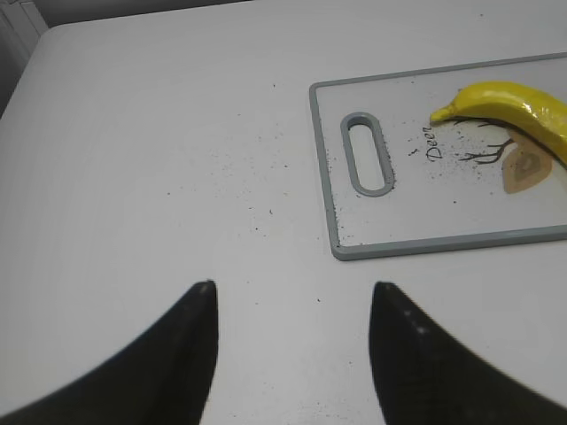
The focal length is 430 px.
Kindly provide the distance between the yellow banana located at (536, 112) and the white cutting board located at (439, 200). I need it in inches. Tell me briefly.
roughly 4.8 in
